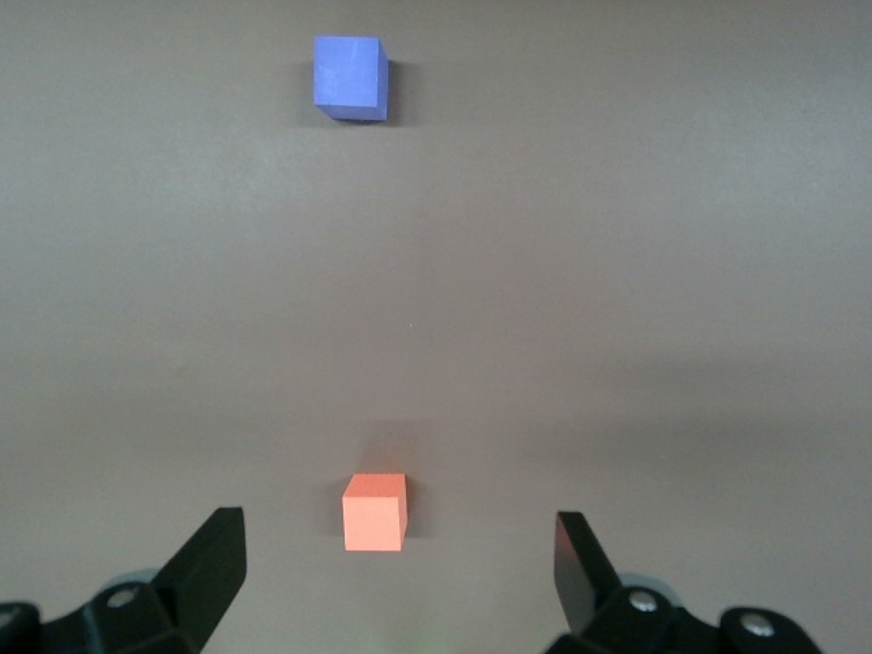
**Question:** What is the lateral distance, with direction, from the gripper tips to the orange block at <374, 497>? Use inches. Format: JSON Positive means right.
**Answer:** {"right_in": -2.2}

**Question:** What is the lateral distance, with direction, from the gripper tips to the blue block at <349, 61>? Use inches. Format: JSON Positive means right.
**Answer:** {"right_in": -2.7}

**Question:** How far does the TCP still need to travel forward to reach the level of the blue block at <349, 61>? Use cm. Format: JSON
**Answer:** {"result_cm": 35.0}

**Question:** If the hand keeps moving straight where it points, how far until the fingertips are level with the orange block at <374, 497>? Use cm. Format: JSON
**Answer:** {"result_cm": 37.9}

